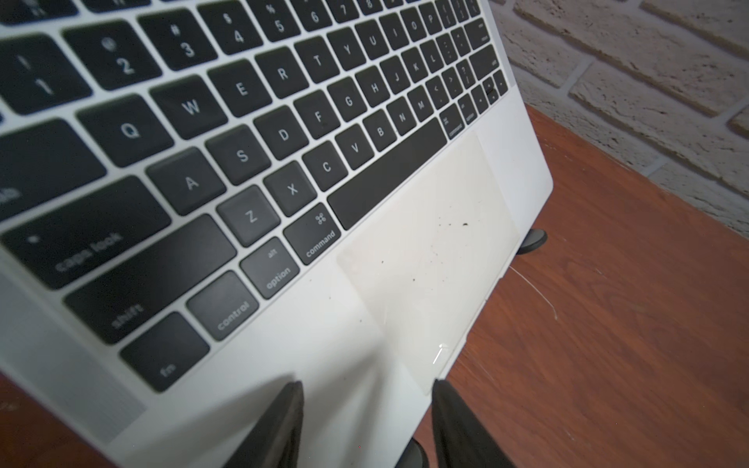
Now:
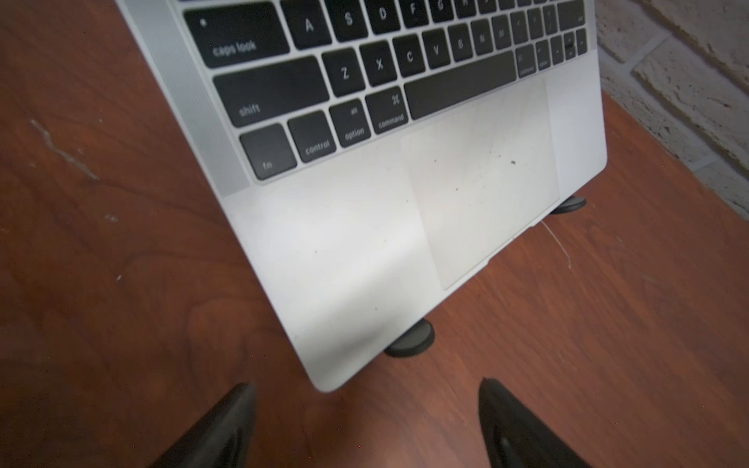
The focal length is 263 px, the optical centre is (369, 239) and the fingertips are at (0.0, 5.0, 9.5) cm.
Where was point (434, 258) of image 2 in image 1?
[407, 365]
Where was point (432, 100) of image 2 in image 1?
[363, 201]
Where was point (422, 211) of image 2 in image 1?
[381, 322]
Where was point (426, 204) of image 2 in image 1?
[384, 312]
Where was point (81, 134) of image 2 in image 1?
out of view
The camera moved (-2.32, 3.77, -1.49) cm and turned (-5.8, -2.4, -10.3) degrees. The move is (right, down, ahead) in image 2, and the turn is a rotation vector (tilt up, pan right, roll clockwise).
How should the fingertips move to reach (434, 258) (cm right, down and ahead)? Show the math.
In image 1: (407, 365)
Lens distortion: small
Corrected for the turn = (407, 365) rotated by (5.8, 2.4, 10.3) degrees = (396, 340)
Shift in y = 340 - 258 = 82 px
Pixels from centre = 340 - 239 = 101 px
Depth = (focal length × move down - pixels from centre × move ahead) / shift = (263 × 3.77 - 101 × (-1.49)) / 82 = (991.51 - (-150.49)) / 82 = 1142 / 82 = 13.9 cm
Right of the camera = (x - centre x) × depth / focal length = (434 - 369) × 13.9 / 263 = 3.4 cm
Down from the camera = (y - centre y) × depth / focal length = (258 - 239) × 13.9 / 263 = 1.0 cm
From the fingertips = (right, down, depth) - fingertips = (3.4, 1.0, 13.9) - (0.0, 5.0, 9.5) = (3.4, -4.0, 4.4) cm
Between the fingers? no
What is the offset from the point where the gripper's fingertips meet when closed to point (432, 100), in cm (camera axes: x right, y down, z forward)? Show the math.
In image 1: (363, 201)
Lens distortion: small, but non-square pixels can throw off triangulation
Depth by eye ≈ 13.4 cm
Right of the camera ≈ 3.2 cm
Down from the camera ≈ -6.7 cm
From the fingertips = (right, down, depth) - fingertips = (3.2, -6.7, 13.4) - (0.0, 5.0, 9.5) = (3.2, -11.7, 3.9) cm
Between the fingers? no
